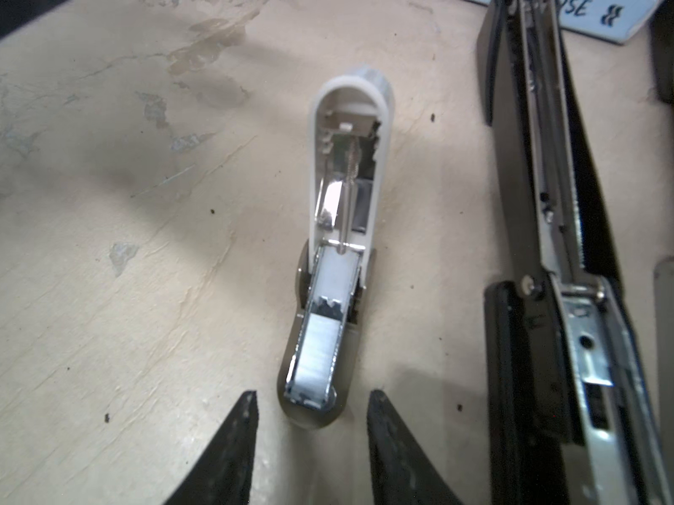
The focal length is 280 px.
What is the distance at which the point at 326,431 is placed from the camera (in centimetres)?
10.9

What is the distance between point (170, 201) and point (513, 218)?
163 mm

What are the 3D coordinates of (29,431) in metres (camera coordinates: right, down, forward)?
(-0.137, 0.075, 0.116)

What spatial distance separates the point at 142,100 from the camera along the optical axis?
0.175 m

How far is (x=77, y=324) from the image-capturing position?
0.426 ft

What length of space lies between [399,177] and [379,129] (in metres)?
0.069

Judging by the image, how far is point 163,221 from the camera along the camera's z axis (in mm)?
145

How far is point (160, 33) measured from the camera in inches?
7.72

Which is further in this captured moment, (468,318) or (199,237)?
(199,237)

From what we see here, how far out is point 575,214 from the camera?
10.2 centimetres

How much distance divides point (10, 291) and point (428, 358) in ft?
0.700

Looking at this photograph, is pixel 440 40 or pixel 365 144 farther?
pixel 440 40

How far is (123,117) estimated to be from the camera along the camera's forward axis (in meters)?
0.172

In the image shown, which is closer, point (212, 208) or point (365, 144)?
point (365, 144)

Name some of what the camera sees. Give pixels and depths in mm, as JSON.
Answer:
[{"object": "small white stapler", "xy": [346, 183], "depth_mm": 91}]

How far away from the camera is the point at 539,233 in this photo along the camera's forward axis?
0.102 metres

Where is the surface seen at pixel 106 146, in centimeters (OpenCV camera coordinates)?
(-14.5, -6.3, 16.6)

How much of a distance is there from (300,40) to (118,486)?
235 mm
